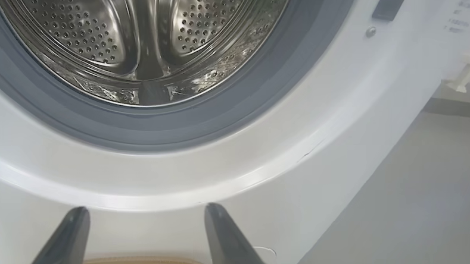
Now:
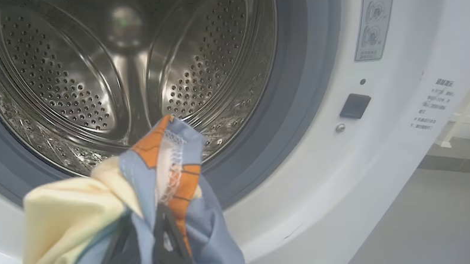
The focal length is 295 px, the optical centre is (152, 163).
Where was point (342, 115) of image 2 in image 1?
[374, 16]
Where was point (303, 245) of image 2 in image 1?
[321, 161]
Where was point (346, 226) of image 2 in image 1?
[365, 142]
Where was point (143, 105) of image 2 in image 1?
[153, 38]
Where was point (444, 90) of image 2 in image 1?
out of view
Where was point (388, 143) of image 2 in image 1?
[418, 47]
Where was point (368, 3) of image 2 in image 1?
out of view
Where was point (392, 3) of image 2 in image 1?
out of view
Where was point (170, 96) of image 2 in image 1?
[181, 24]
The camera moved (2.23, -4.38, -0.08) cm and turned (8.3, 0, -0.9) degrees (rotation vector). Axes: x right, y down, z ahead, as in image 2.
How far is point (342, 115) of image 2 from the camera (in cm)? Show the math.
Match in image 1: (374, 16)
Lens distortion: too large to triangulate
Depth by eye ≈ 26.2 cm
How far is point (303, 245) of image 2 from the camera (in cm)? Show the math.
Match in image 1: (321, 161)
Lens distortion: small
Corrected for the turn = (321, 161) rotated by (-8.3, 0, 0.9) degrees = (322, 207)
Shift in y = 207 - 245 = -38 px
Pixels from centre = 207 - 163 = 44 px
Depth = (focal length · move down - pixels from centre · move ahead) / shift = (295 · (-4.38) - 44 · (-0.08)) / (-38) = (-1292.1 - (-3.52)) / (-38) = -1288.58 / (-38) = 33.9 cm
